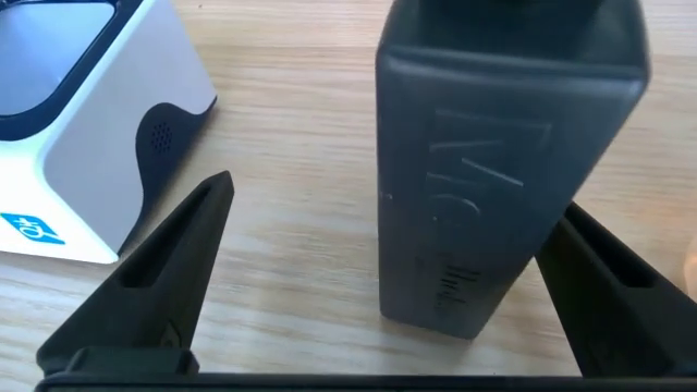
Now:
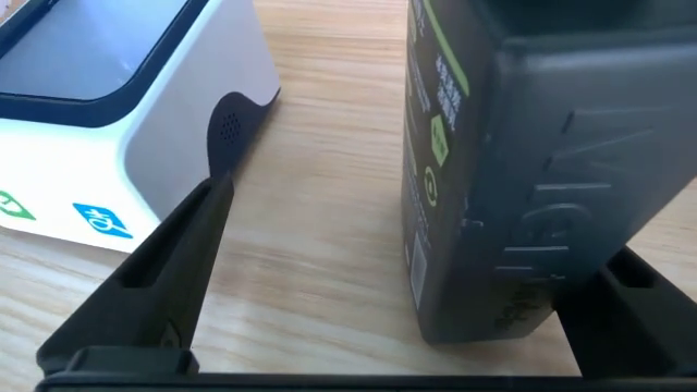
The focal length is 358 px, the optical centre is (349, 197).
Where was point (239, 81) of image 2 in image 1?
[168, 91]
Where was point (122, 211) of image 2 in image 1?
[50, 219]
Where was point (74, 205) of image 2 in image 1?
[3, 215]
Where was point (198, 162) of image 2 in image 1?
[127, 170]
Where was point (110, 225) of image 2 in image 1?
[41, 233]
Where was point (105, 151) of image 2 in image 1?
[23, 163]
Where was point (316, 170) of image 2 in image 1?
[248, 172]
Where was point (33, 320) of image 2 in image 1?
out of view
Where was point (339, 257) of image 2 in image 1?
[266, 251]
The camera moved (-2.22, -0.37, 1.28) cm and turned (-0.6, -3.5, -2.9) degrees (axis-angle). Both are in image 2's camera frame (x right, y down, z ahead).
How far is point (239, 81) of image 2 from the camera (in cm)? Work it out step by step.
Same point in image 1: (168, 91)
Lens distortion: small
Corrected for the turn = (168, 91) rotated by (0.6, 3.5, 2.9) degrees = (200, 82)
Shift in x = 200 - 239 = -39 px
Pixels from centre = 200 - 349 = -149 px
Depth = (focal length × move right - pixels from centre × move ahead) / shift = (358 × (-2.22) - (-149) × 1.28) / (-39) = (-794.76 - (-190.72)) / (-39) = -604.04 / (-39) = 15.5 cm
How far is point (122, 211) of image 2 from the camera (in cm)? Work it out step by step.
Same point in image 1: (50, 219)
Lens distortion: small
Corrected for the turn = (50, 219) rotated by (0.6, 3.5, 2.9) degrees = (85, 200)
Shift in x = 85 - 122 = -37 px
Pixels from centre = 85 - 349 = -264 px
Depth = (focal length × move right - pixels from centre × move ahead) / shift = (358 × (-2.22) - (-264) × 1.28) / (-37) = (-794.76 - (-337.92)) / (-37) = -456.84 / (-37) = 12.3 cm
